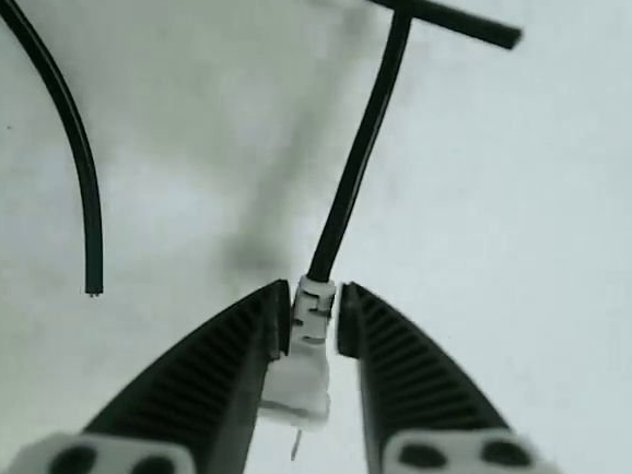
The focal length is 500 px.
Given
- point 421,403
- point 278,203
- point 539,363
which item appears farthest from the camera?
point 539,363

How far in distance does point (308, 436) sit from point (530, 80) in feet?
0.468

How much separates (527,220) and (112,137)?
121 millimetres

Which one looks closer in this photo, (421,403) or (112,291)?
(421,403)

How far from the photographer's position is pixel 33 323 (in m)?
0.166

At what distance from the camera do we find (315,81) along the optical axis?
0.129m

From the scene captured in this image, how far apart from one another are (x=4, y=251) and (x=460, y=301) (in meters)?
0.144

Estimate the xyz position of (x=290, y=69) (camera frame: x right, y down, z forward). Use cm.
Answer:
(-0.7, -4.3, 12.8)

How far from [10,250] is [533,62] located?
16.0 cm

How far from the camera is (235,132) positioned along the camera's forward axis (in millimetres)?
135

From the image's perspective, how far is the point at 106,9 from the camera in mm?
121

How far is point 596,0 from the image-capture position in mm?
121

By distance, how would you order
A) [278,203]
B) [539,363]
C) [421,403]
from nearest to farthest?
[421,403] < [278,203] < [539,363]

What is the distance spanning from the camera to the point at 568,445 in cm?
19.2

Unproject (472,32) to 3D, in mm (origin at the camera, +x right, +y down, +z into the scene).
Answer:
(38, -49, 120)

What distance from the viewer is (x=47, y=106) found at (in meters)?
0.133

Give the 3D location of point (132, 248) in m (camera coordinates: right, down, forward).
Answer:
(-0.056, 0.004, 0.152)

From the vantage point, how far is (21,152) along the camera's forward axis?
138 mm

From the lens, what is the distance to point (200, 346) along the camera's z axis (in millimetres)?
104

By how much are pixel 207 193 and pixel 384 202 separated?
0.052 meters

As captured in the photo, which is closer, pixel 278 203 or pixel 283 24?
pixel 283 24

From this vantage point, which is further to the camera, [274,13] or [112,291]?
[112,291]
